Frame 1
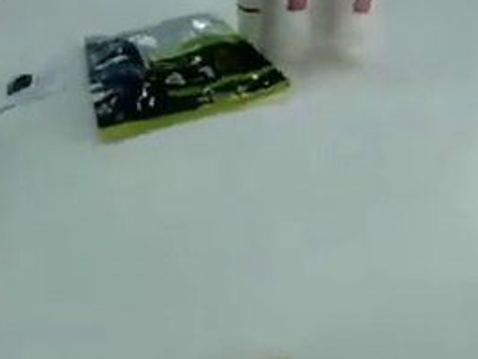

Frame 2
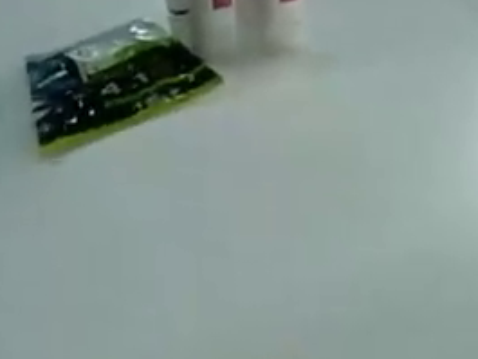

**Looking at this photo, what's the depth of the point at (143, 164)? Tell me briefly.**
I'd estimate 19.4 cm.

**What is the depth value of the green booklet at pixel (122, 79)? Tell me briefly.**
Somewhere near 24.6 cm.

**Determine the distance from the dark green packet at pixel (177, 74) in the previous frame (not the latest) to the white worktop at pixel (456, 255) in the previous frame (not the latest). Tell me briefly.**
About 19.6 cm, straight-line.

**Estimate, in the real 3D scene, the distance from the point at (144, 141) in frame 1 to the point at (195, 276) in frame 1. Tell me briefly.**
8.9 cm or so.

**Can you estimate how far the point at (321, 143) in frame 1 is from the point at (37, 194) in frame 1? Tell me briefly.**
It comes to 15.3 cm.

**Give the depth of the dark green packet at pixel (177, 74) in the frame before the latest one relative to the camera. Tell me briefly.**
Approximately 24.5 cm.

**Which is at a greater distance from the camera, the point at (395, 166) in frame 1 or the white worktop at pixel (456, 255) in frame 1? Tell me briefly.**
The point at (395, 166) in frame 1 lies farther out.

